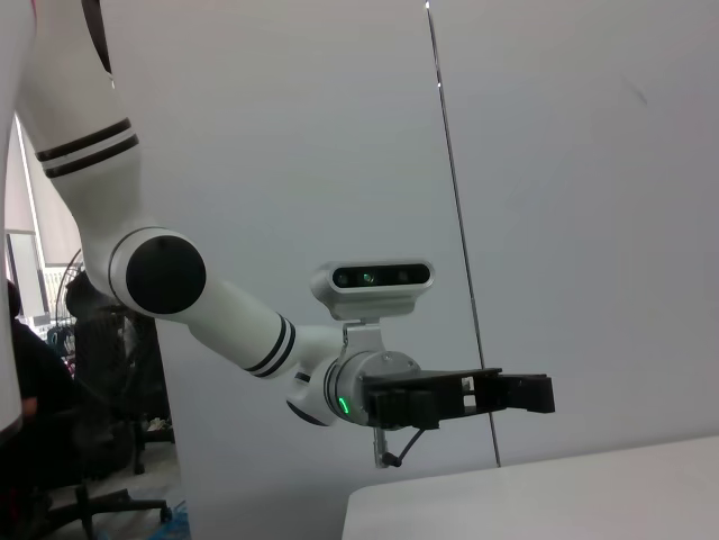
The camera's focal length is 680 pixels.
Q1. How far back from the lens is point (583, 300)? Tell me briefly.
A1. 863 mm.

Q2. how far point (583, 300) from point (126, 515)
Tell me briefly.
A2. Around 2088 mm, point to point.

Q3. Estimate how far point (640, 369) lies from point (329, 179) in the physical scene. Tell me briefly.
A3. Approximately 461 mm.

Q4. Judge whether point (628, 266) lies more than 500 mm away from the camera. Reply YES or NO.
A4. YES

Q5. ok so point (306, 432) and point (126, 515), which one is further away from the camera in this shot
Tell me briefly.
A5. Point (126, 515) is further away.

